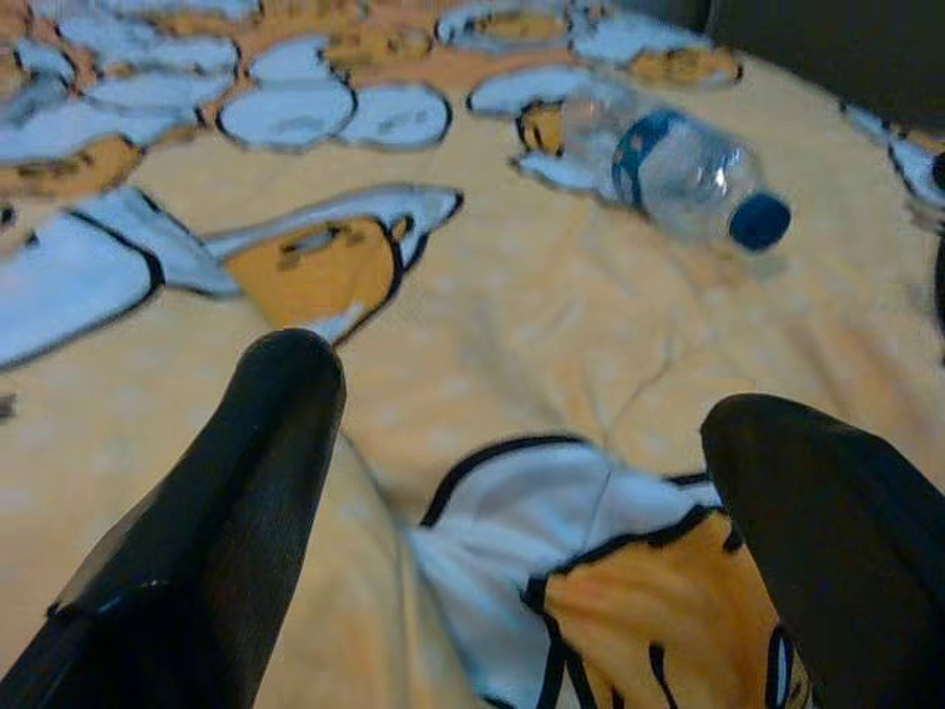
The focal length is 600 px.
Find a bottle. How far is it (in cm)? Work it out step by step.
Pixel: (657, 161)
Opposite edges: (650, 216), (697, 121)
Apparent span = √((697 − 650)² + (216 − 121)²) = 106 px
Real span ≈ 6.3 cm
Distance from the camera = focal length × real span / apparent span = 600 × 6.3 / 106 = 35.7 cm
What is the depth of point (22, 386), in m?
0.219
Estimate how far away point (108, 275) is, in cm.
26.7
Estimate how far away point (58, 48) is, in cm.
61.2
